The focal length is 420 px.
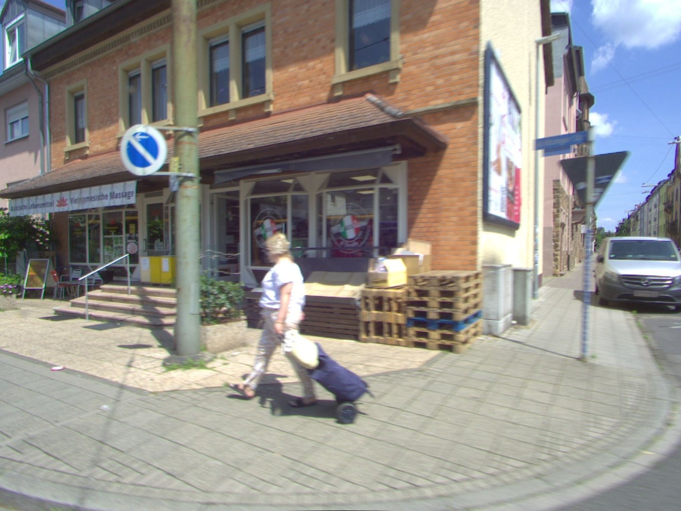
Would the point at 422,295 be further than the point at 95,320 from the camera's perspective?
No

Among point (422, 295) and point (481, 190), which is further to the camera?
point (481, 190)

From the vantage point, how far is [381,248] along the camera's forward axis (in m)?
7.43

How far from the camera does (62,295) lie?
1184 cm

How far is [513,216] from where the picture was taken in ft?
30.2

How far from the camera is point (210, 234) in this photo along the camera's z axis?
1030 centimetres

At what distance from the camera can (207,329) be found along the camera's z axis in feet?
18.8

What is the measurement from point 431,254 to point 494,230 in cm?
145

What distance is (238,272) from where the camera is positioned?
1098 centimetres

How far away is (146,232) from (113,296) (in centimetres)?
265

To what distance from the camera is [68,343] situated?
21.9 feet

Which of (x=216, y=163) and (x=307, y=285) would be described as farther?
(x=216, y=163)

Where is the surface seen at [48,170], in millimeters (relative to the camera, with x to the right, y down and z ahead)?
(-10163, -2850, 14578)

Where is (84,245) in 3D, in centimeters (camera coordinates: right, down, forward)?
(-825, -29, 1347)

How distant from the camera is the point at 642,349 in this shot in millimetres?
6660

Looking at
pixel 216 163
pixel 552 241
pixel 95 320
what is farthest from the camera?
pixel 552 241

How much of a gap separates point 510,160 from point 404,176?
2.76 meters

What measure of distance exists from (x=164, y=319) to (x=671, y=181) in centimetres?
9064

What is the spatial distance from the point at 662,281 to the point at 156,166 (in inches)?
448

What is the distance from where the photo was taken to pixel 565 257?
25551 millimetres

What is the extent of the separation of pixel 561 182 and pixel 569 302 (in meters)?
12.7

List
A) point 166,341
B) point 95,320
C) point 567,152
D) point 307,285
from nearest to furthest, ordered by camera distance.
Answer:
point 307,285 → point 567,152 → point 166,341 → point 95,320

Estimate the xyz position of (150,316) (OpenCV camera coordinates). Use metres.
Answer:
(-3.80, 1.18, 8.33)
